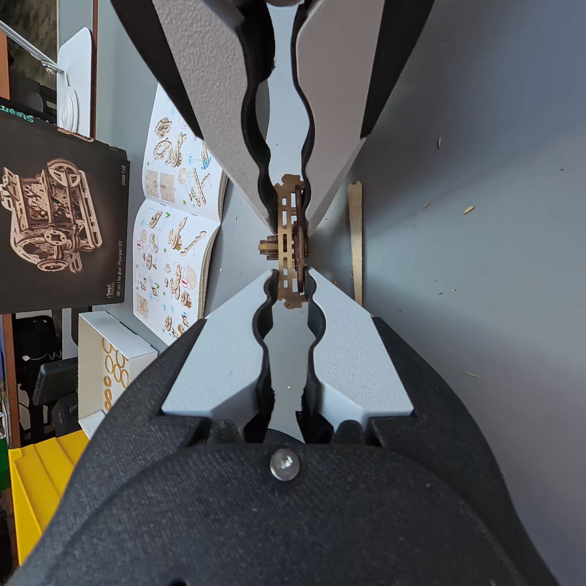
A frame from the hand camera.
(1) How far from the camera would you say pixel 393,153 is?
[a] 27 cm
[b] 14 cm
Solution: b
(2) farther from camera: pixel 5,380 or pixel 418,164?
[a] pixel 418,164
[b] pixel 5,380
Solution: b
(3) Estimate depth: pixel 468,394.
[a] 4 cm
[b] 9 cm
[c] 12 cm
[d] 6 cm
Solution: c
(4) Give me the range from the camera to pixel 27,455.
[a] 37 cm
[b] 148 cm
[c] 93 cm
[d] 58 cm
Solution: a
